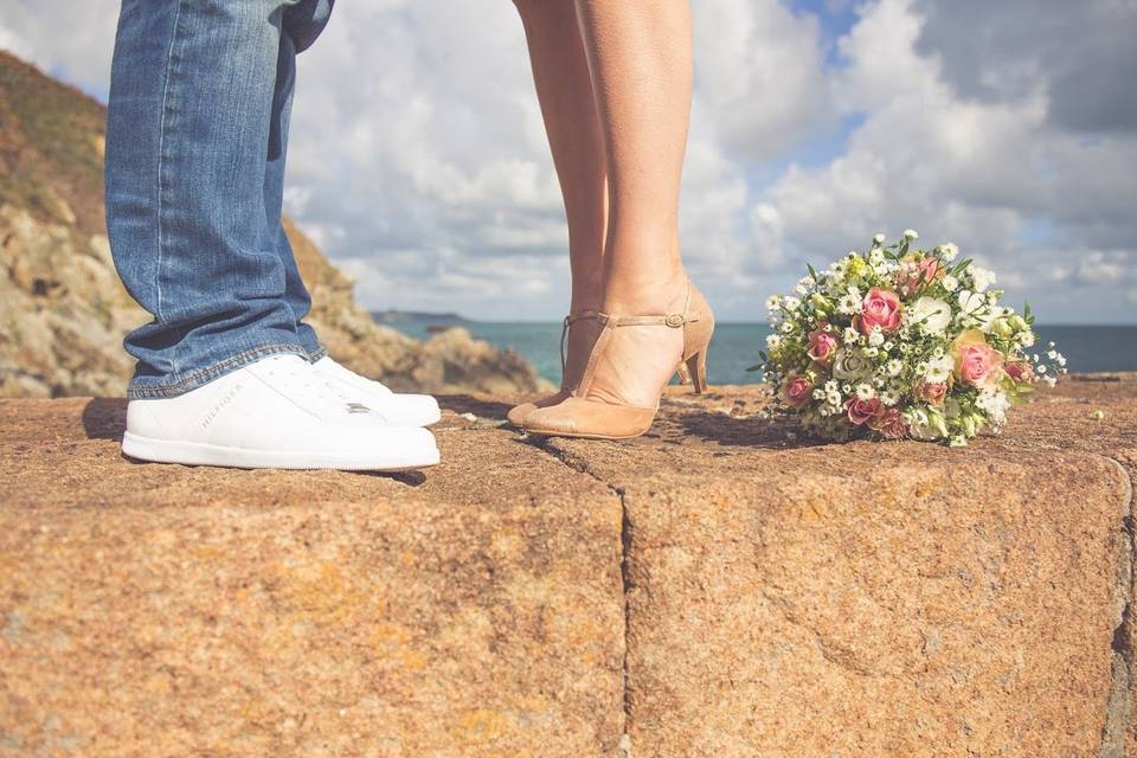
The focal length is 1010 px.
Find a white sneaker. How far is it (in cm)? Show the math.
Location: (271, 424)
Opposite edges: (127, 417), (432, 436)
Size in the image = √((432 − 127)² + (436 − 417)²) = 306 px
Real size ≈ 27.4 cm
Distance = focal length × real size / size in the image = 1010 × 27.4 / 306 = 90.4 cm
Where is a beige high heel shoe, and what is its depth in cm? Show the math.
Location: (628, 415)
Opposite edges: (550, 436), (711, 313)
Size in the image = √((711 − 550)² + (436 − 313)²) = 203 px
Real size ≈ 21.2 cm
Distance = focal length × real size / size in the image = 1010 × 21.2 / 203 = 105.5 cm
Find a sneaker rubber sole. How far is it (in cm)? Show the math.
Location: (276, 457)
Opposite edges: (122, 450), (437, 462)
Size in the image = √((437 − 122)² + (462 − 450)²) = 315 px
Real size ≈ 27.7 cm
Distance = focal length × real size / size in the image = 1010 × 27.7 / 315 = 88.8 cm
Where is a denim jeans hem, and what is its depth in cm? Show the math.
Location: (207, 372)
Opposite edges: (127, 398), (307, 351)
Size in the image = √((307 − 127)² + (398 − 351)²) = 186 px
Real size ≈ 17.2 cm
Distance = focal length × real size / size in the image = 1010 × 17.2 / 186 = 93.4 cm
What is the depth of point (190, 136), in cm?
91.3
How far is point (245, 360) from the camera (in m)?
0.943
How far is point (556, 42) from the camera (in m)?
1.164
